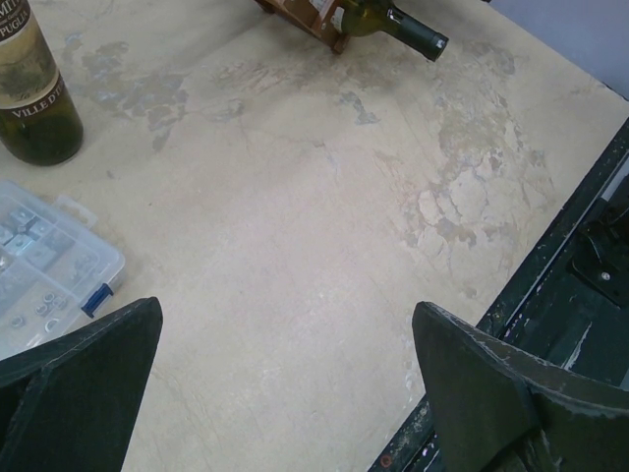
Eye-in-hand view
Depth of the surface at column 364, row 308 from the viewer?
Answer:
The camera is 414mm from the surface at column 364, row 308.
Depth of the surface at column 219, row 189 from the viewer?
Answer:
The camera is 444mm from the surface at column 219, row 189.
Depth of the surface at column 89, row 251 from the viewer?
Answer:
The camera is 349mm from the surface at column 89, row 251.
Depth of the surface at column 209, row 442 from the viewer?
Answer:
The camera is 338mm from the surface at column 209, row 442.
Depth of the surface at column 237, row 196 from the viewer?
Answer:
The camera is 445mm from the surface at column 237, row 196.
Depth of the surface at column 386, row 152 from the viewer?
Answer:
The camera is 507mm from the surface at column 386, row 152.
